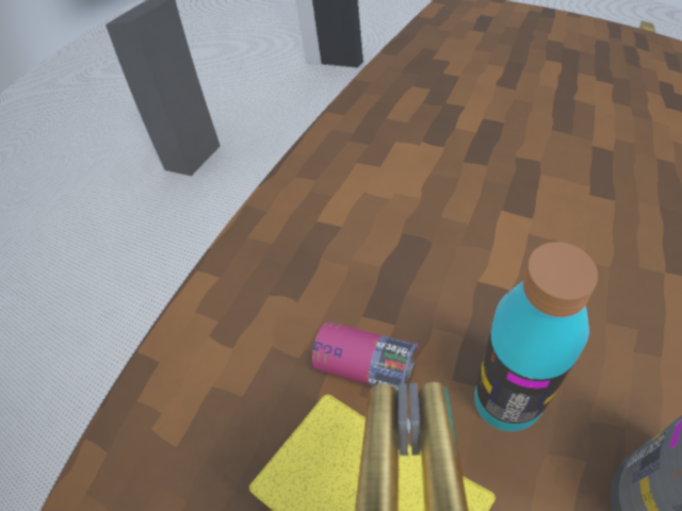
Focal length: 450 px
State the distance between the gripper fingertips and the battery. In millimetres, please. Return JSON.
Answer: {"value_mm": 147}
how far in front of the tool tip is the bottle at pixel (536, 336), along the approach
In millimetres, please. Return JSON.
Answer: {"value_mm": 61}
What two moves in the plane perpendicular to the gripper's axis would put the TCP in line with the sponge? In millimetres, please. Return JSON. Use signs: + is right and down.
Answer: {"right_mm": -39, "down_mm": 96}
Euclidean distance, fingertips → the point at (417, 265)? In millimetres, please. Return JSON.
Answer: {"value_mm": 231}
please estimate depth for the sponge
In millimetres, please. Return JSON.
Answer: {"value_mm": 226}
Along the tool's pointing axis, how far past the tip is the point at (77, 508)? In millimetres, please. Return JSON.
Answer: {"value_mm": 61}
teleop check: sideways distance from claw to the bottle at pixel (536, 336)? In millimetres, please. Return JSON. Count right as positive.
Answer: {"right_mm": 57}
